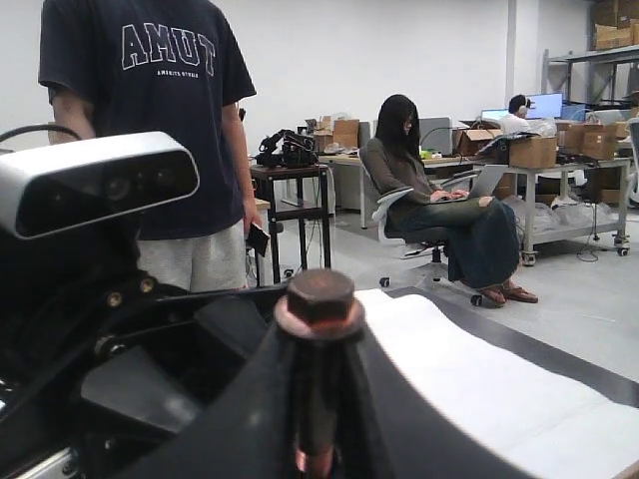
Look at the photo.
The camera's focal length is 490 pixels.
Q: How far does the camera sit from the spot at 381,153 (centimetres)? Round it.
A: Roughly 299 centimetres.
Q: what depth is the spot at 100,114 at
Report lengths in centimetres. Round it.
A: Estimated at 109 centimetres.
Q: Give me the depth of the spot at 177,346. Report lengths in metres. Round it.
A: Roughly 0.18 metres.
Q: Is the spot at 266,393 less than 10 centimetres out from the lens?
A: yes
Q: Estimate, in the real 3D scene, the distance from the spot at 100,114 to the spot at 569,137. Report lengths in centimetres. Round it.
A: Looks like 351 centimetres.
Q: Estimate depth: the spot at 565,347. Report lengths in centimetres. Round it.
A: It's roughly 227 centimetres from the lens.
